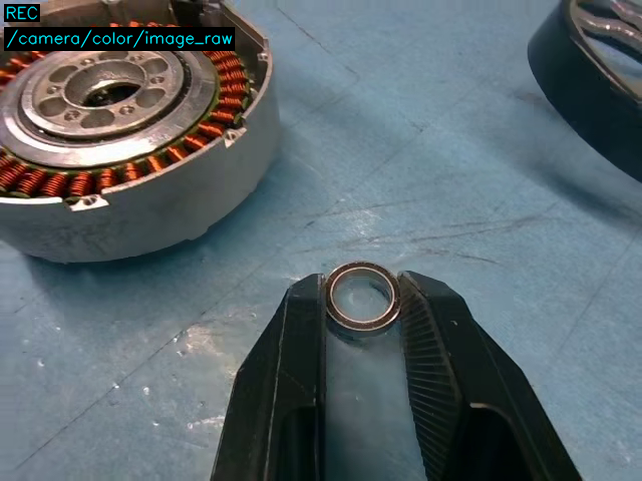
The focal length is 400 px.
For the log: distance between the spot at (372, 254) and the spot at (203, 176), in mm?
52 mm

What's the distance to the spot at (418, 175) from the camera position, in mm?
132 mm

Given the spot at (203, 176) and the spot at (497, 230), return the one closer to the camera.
the spot at (203, 176)

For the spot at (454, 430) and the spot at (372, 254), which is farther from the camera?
the spot at (372, 254)

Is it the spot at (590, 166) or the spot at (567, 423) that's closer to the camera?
the spot at (567, 423)

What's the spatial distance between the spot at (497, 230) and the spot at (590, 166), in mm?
47 mm

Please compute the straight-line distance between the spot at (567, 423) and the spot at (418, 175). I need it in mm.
80 mm

